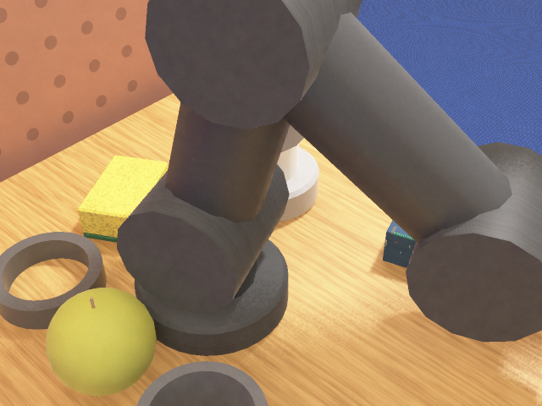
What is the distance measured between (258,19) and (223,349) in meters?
0.297

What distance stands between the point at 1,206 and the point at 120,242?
256mm

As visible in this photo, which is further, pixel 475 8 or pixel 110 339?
pixel 475 8

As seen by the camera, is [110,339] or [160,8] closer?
[160,8]

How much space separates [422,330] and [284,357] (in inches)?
4.77

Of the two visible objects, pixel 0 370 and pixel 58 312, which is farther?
pixel 0 370

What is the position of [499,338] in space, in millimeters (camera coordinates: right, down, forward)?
(163, 97, 502)

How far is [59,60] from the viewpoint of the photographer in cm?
79.0

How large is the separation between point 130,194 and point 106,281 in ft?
0.300

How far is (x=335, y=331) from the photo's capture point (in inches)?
23.62

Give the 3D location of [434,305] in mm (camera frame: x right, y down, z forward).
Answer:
(118, 74, 506)

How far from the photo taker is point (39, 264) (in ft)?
2.186

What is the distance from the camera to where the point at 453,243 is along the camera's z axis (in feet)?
1.525

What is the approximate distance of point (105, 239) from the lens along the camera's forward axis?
68.8 centimetres

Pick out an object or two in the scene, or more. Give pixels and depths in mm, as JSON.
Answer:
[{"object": "sponge", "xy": [118, 195], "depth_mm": 685}]

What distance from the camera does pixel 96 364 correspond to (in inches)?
19.91

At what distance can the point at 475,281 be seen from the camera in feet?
1.567

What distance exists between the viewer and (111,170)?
2.350ft
